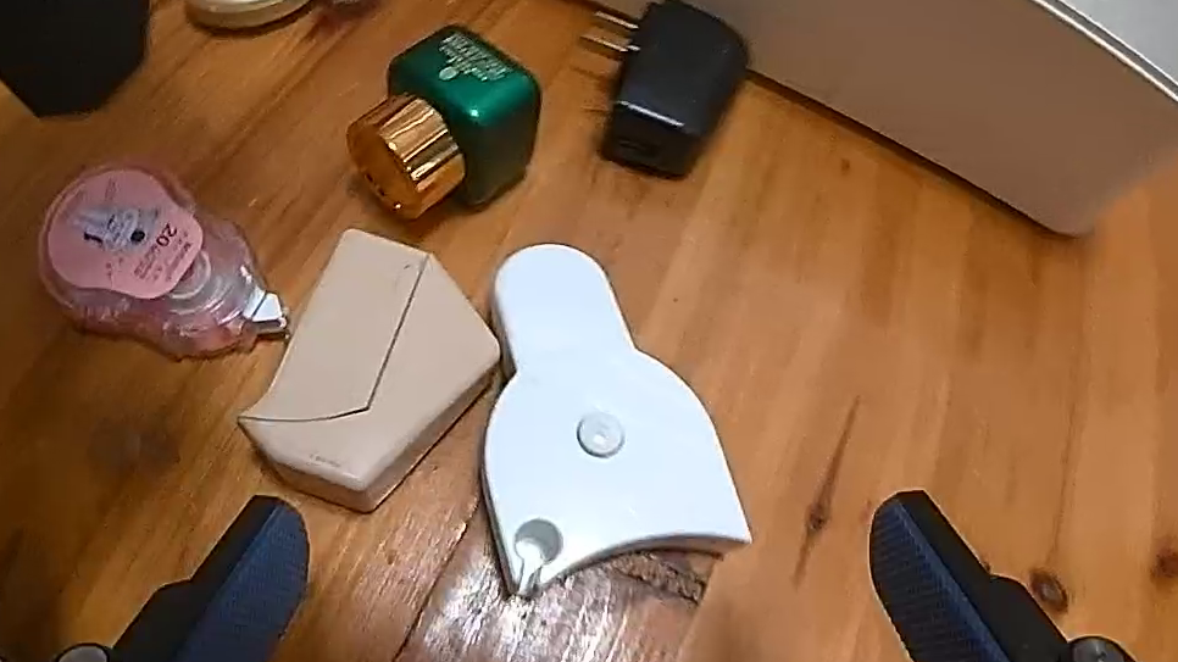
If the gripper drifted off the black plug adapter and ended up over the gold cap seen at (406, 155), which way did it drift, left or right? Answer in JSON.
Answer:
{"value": "left"}
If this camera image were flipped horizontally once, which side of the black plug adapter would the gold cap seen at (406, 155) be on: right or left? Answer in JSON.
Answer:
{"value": "right"}
